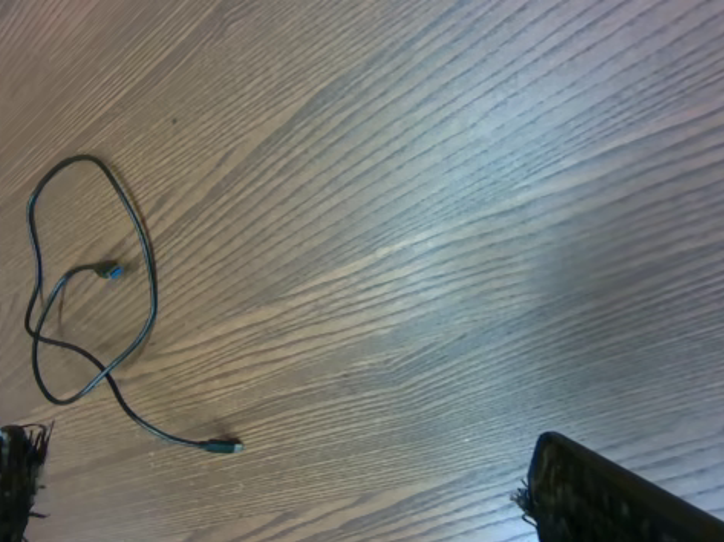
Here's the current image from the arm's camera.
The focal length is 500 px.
### At what distance from the camera does the small plug at (219, 446) appear?
0.426 m

### What side-to-side motion aligns the claw with the small plug at (219, 446)?
left: 0.063 m

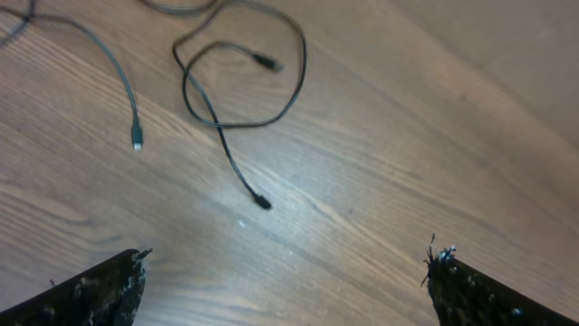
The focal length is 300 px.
### At what distance from the camera does the small plug at (270, 63) appear?
0.433 m

### What side-to-side motion aligns the claw with the small plug at (270, 63)?
left: 0.031 m

